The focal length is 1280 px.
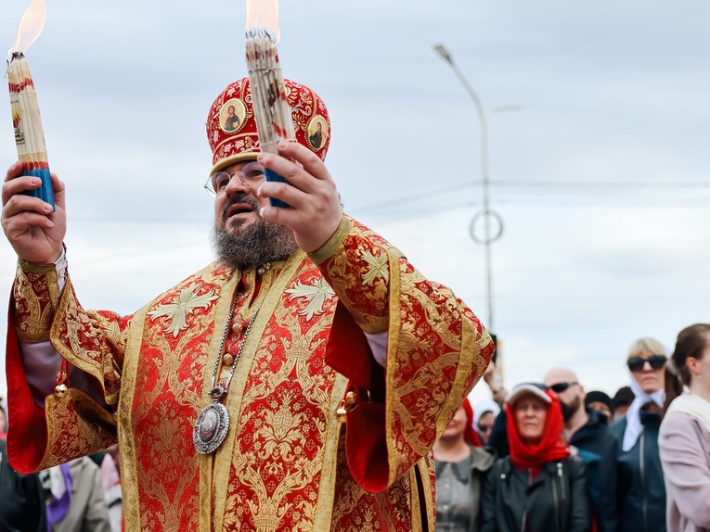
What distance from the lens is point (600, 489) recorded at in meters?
8.62

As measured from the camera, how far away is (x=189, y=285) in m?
4.48

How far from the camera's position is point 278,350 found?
13.1 feet

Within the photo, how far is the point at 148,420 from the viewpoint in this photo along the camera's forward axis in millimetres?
4052

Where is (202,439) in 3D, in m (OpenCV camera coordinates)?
(-0.46, 0.53, 3.89)

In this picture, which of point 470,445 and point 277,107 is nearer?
point 277,107

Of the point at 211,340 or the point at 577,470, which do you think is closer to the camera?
the point at 211,340

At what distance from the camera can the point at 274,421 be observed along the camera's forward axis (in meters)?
3.88

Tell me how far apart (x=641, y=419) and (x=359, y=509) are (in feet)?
17.9

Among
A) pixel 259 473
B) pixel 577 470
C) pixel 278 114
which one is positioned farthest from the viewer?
pixel 577 470

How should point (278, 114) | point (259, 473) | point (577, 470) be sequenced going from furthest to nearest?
1. point (577, 470)
2. point (259, 473)
3. point (278, 114)

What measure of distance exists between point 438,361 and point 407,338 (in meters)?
0.14

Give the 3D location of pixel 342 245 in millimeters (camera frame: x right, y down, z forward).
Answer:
(-31, -54, 3303)

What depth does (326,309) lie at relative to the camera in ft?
13.3

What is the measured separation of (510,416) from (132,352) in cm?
495

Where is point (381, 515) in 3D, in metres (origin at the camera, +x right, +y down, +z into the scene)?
(0.08, 0.75, 3.88)

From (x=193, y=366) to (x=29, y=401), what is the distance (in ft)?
1.69

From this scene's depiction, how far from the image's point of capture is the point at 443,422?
142 inches

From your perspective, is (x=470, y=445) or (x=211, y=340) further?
(x=470, y=445)

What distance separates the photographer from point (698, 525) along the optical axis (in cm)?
703

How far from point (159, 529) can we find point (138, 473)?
200 mm

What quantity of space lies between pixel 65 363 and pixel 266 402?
2.07ft

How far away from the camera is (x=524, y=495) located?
8.56 m
